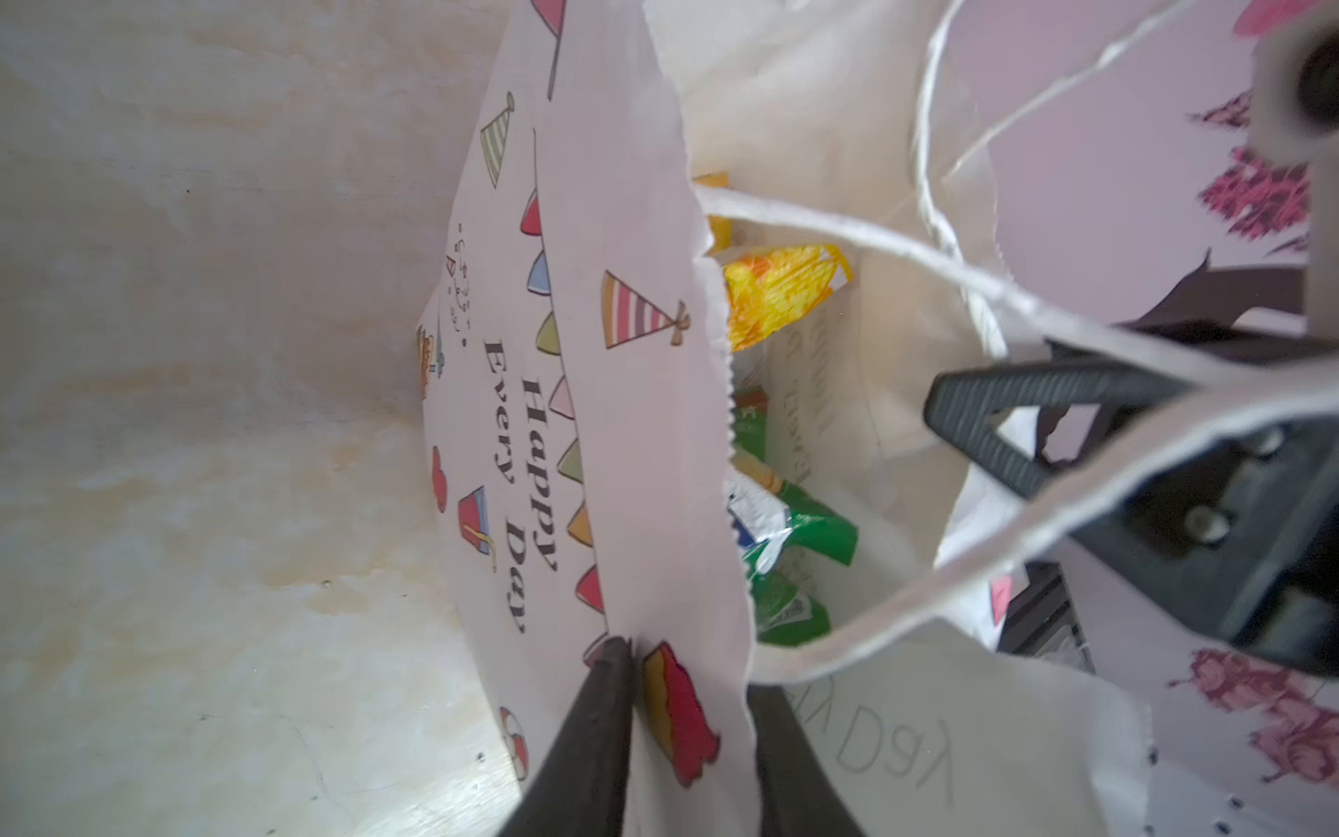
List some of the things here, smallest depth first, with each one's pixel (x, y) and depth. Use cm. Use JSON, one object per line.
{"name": "yellow snack packet", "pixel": [768, 291], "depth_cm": 15.9}
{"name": "green snack packet", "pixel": [814, 526], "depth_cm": 16.2}

